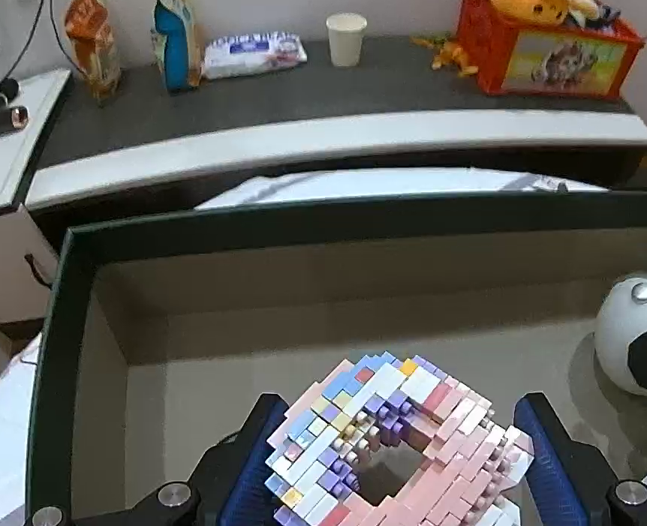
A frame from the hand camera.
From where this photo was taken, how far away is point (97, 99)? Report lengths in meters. 0.803 m.
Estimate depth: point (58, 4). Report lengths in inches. 28.2 in.
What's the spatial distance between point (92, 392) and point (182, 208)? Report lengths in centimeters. 67.2 cm.
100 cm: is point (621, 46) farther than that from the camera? No.
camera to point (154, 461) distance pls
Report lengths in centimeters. 14.3 cm.
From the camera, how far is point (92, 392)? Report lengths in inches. 5.2 in.
